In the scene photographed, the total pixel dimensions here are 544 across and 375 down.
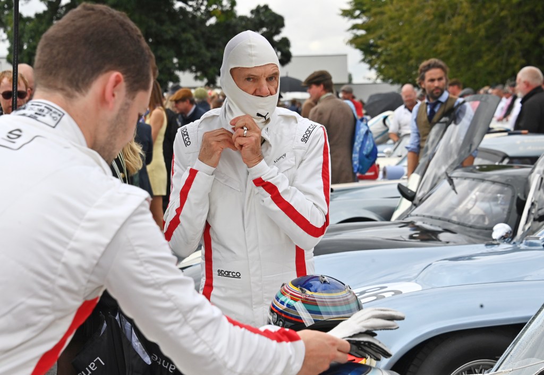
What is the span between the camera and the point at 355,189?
8.09m

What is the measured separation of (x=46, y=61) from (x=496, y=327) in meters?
2.73

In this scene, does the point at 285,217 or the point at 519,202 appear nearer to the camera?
the point at 285,217

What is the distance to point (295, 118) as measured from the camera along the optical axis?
307 centimetres

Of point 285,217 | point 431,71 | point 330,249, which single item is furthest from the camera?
point 431,71

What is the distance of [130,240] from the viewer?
1578mm

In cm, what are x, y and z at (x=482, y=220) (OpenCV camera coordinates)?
(164, 26, 541)

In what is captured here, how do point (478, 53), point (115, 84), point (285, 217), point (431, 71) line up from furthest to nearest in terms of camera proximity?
point (478, 53) > point (431, 71) > point (285, 217) > point (115, 84)

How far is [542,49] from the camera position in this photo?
25.1 metres

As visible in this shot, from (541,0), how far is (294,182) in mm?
22820

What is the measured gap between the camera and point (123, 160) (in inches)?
161

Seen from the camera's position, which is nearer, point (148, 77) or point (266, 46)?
point (148, 77)

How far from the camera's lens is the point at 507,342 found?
3518 millimetres

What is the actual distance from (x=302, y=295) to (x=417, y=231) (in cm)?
333

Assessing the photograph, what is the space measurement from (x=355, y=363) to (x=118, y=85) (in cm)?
113

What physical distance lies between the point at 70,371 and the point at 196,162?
3.53ft

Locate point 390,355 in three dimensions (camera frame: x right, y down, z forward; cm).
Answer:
(33, 47, 196)

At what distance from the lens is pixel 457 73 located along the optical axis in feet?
90.9

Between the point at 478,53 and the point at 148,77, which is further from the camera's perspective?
the point at 478,53

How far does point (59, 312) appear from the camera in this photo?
1594mm

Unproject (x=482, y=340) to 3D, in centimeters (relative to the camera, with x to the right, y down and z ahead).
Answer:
(107, 77, 351)

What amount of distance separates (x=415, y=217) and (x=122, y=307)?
465 cm

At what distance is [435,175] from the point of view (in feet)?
21.1
